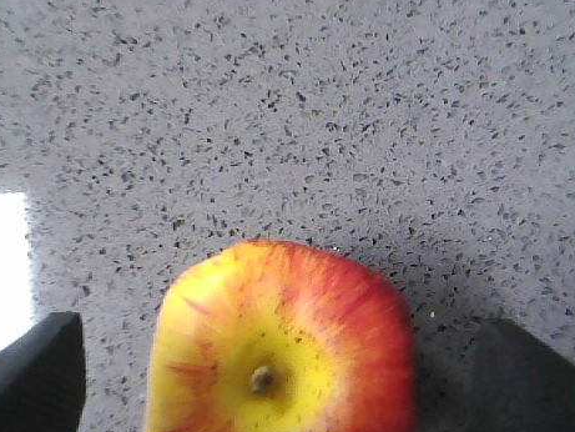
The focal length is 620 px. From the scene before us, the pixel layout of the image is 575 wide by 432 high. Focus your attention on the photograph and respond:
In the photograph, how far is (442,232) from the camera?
192 mm

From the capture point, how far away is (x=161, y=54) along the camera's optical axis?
21.3cm

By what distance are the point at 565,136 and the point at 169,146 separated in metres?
0.13

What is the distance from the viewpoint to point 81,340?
0.393 feet

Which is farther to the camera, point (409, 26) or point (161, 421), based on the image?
point (409, 26)

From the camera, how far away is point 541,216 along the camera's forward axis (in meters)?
0.19

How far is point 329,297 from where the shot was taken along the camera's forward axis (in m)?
0.13

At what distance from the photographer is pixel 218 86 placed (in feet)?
0.69

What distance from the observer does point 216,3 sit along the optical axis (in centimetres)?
21.5

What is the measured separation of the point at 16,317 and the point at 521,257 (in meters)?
0.16

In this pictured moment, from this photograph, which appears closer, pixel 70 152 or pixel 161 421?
pixel 161 421

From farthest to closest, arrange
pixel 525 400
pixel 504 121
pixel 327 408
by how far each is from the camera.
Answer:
pixel 504 121 → pixel 327 408 → pixel 525 400

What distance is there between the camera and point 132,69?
21.4cm

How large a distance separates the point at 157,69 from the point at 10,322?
0.10 m

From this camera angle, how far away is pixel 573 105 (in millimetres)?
195

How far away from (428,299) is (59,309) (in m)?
0.12

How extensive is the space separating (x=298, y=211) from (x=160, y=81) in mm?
67

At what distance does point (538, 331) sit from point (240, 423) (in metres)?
0.10

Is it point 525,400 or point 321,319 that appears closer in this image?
point 525,400

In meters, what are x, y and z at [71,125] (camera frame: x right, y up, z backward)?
(-0.074, 0.031, -0.212)

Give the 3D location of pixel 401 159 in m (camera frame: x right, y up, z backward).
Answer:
(0.036, 0.018, -0.198)

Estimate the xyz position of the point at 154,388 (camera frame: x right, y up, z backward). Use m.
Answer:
(-0.029, -0.038, -0.135)

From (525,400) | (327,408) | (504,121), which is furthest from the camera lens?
(504,121)
